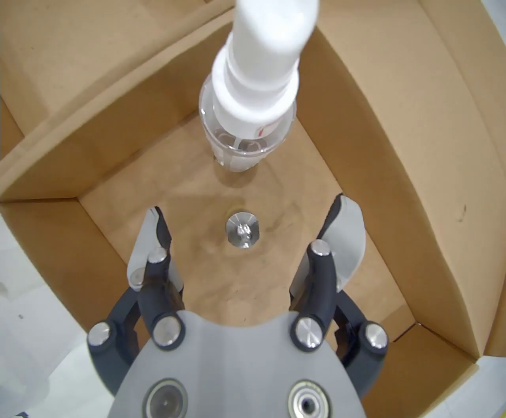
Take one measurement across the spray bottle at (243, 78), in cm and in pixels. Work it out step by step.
True size: about 2.6 cm
Edges: (211, 71), (297, 90)
Apparent size = sqrt((297 - 211)^2 + (90 - 71)^2) = 88 px
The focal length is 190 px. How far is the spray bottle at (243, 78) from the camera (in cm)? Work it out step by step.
Depth = focal length * true size / apparent size = 190 * 2.6 / 88 = 5.6 cm
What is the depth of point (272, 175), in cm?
17.4
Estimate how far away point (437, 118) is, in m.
0.136
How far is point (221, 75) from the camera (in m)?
0.053
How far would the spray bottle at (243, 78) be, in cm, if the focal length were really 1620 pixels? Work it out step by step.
Depth = focal length * true size / apparent size = 1620 * 2.6 / 88 = 47.9 cm
